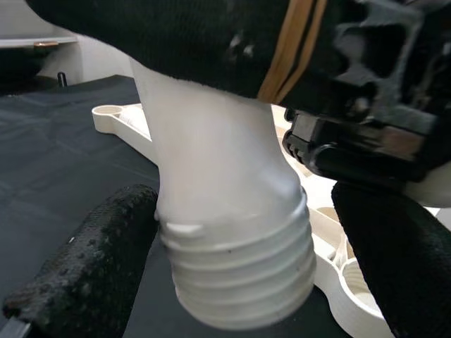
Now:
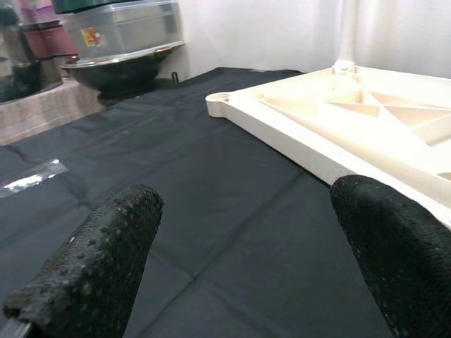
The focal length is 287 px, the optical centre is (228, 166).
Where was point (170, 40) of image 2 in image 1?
[58, 34]
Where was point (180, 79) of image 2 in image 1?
[70, 82]
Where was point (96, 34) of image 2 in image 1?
out of view
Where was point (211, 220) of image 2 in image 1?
hidden
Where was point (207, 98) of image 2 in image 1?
[94, 111]
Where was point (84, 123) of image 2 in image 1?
out of view
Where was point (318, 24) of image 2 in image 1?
hidden
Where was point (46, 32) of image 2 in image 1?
out of view
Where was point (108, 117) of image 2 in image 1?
out of view
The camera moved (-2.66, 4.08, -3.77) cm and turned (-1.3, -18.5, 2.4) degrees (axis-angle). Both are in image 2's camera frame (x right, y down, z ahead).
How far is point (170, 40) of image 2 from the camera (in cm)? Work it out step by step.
Match in image 1: (58, 34)
Lens distortion: small
With the camera's turn undone = (58, 34) rotated by (1.3, 18.5, -2.4) degrees = (161, 48)
Parallax in x = 161 - 170 = -9 px, too small to triangulate
Depth ~ 97.8 cm
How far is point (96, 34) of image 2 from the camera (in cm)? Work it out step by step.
Match in image 1: out of view, so can't triangulate
Depth ~ 86.7 cm
